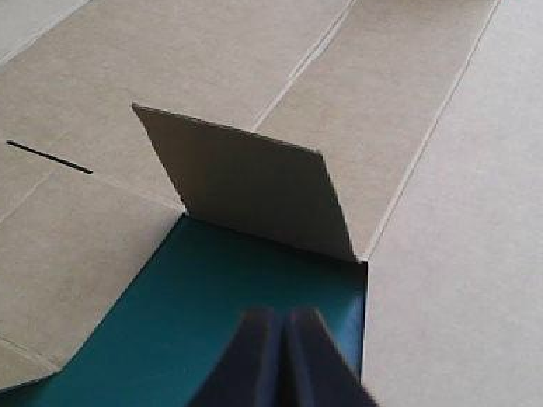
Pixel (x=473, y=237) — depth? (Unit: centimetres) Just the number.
35.9
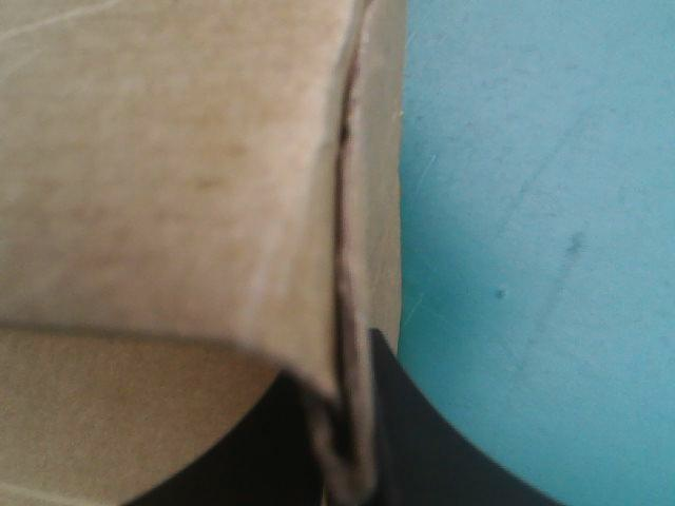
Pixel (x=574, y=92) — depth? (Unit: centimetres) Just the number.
22.9
